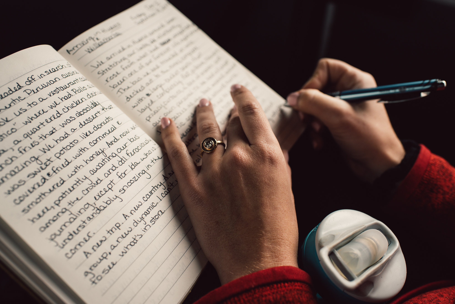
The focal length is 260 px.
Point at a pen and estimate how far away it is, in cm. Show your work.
Position in the image: (392, 92)
Opposite edges: (328, 94), (445, 86)
Apparent span = sqrt((445 - 328)^2 + (94 - 86)^2) = 117 px
Real span: about 8.8 cm
Depth = focal length * real span / apparent span = 260 * 8.8 / 117 = 19.6 cm
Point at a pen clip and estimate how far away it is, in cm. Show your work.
Position in the image: (405, 100)
Opposite edges: (378, 102), (429, 94)
Apparent span = sqrt((429 - 378)^2 + (102 - 94)^2) = 52 px
Real span: about 3.9 cm
Depth = focal length * real span / apparent span = 260 * 3.9 / 52 = 19.5 cm
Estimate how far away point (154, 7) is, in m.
0.211
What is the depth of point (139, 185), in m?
0.152
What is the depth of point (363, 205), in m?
0.196
